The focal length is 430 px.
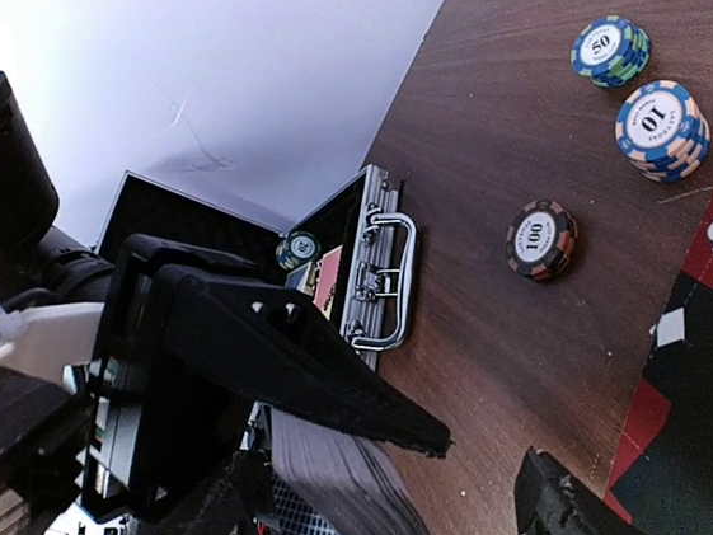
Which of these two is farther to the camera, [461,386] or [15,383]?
[461,386]

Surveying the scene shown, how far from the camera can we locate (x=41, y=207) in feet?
0.426

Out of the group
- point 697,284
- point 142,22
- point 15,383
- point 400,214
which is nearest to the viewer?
point 15,383

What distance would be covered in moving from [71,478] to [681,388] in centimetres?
18.4

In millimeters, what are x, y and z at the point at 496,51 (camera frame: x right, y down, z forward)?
(106, -166, 291)

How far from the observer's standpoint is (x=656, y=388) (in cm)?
12.9

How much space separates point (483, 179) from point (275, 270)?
1.010 ft

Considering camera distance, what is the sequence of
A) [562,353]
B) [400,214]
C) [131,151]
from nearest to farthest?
[562,353]
[400,214]
[131,151]

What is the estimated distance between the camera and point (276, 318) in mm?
127

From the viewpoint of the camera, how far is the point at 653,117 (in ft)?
0.466

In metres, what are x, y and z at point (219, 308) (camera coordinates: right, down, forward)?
(-0.034, 0.010, 0.102)

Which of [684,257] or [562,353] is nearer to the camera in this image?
[684,257]

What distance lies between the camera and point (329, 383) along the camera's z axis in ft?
0.341

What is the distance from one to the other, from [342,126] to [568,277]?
38.1cm

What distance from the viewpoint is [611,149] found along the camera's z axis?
0.178 m

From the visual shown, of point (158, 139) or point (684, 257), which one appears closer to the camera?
point (684, 257)

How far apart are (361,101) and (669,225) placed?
1.353 ft

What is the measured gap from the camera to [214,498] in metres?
0.074

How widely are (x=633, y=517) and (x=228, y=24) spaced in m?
0.533

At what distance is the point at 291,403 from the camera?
0.330ft

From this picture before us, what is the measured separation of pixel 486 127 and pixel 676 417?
0.731ft

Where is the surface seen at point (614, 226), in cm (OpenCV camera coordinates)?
(11.5, -1.7, 16.8)

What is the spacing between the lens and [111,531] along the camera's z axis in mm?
2535
